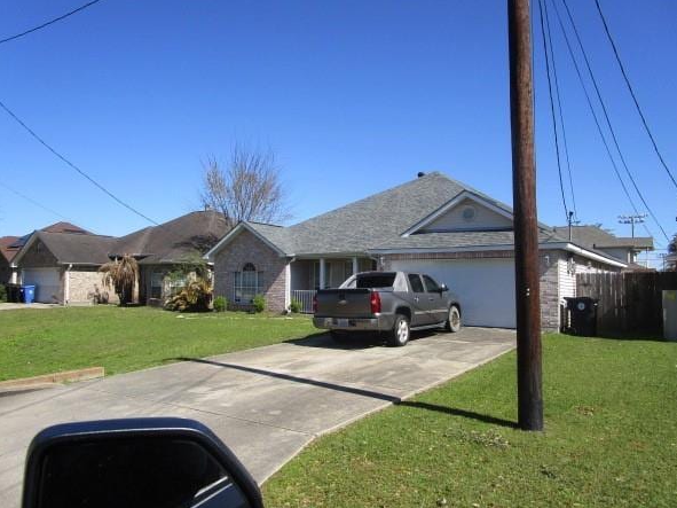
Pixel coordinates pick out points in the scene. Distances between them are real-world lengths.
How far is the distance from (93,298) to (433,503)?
123 feet

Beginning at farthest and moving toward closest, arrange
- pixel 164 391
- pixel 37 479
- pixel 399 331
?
1. pixel 399 331
2. pixel 164 391
3. pixel 37 479

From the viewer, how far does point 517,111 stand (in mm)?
7007

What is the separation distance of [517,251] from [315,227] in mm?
22143

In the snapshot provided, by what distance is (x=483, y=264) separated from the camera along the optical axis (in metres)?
18.9

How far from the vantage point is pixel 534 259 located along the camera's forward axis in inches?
272

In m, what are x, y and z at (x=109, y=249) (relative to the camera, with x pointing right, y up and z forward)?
(-15.81, 0.31, 40.87)

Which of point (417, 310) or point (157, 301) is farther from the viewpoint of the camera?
point (157, 301)

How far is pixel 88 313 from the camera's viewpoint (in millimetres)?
27389

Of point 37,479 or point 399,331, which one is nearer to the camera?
point 37,479

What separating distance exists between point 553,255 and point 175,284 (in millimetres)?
19638

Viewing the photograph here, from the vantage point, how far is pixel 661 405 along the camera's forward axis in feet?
25.8

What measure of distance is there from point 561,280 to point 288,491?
1484cm

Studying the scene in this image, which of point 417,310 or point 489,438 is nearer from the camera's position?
point 489,438

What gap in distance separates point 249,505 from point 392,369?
9244 millimetres

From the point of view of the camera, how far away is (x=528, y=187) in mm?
6967

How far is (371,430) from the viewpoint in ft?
21.9

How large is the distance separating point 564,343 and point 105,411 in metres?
11.2

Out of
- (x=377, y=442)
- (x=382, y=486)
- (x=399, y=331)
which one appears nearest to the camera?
(x=382, y=486)

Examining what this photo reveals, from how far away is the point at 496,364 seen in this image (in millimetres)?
11630

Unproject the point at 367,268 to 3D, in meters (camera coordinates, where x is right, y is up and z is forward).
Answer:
(1.22, -0.64, 25.46)

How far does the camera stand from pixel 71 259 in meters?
37.4

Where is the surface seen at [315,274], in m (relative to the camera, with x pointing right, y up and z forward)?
(-1.07, -0.96, 27.80)
